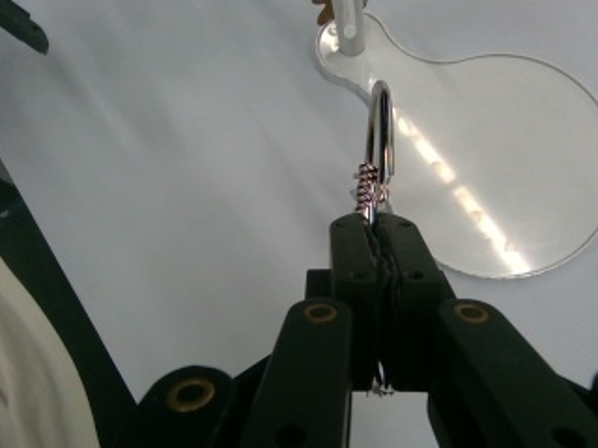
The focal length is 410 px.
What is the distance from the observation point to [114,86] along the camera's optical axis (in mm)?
370

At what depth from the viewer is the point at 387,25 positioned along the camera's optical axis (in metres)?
0.324

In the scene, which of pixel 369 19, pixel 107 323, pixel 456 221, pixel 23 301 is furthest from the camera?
pixel 23 301

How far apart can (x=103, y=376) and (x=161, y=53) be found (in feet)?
1.020

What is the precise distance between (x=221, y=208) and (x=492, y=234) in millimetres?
211

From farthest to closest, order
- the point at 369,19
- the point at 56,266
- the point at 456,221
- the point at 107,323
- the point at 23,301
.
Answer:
the point at 23,301 → the point at 56,266 → the point at 107,323 → the point at 369,19 → the point at 456,221

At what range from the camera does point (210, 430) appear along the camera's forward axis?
1.96 inches

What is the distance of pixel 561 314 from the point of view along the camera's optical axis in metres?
0.277

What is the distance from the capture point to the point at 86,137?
0.371 meters

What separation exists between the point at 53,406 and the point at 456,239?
0.407 m

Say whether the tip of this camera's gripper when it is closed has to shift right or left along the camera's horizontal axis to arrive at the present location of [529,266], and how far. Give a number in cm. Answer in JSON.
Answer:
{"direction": "right", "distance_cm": 14.5}

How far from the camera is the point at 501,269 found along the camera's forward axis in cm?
27.7

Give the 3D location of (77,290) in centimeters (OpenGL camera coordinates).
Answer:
(-18.6, -5.6, -35.9)

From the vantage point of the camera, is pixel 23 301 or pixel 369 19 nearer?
pixel 369 19

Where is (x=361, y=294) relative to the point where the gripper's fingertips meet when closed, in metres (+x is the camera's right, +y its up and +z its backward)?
(-0.007, -0.007, 0.033)

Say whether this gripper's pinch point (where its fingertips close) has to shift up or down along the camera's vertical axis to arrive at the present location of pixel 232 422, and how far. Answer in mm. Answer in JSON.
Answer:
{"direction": "down", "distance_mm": 20}

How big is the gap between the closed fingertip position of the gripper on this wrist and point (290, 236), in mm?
215

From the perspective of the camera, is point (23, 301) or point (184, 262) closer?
point (184, 262)

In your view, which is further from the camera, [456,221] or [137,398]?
[137,398]

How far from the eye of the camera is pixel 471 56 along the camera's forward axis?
11.93 inches

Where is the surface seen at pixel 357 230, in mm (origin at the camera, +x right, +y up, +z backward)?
(16, -2, -108)

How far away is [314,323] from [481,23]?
0.329m

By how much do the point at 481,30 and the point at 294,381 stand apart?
33.9 cm

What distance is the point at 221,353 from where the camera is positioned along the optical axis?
1.075 ft

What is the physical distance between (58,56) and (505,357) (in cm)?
44.4

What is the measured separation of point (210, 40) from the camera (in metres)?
0.355

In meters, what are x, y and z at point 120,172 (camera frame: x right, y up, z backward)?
(-0.151, 0.044, -0.361)
